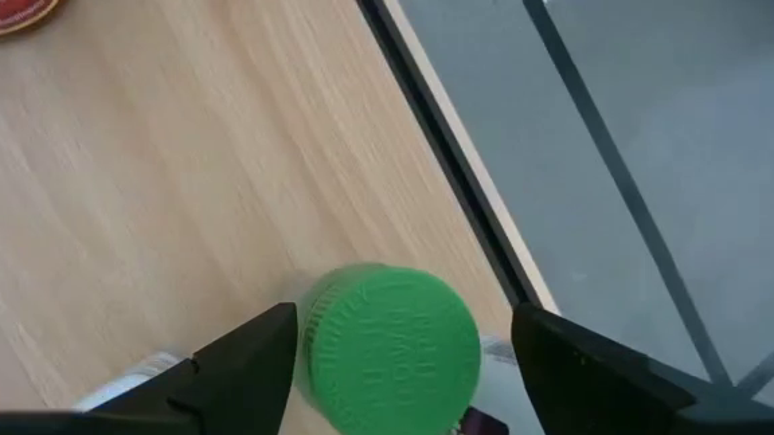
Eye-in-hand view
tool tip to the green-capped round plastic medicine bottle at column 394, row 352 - 1.3 centimeters
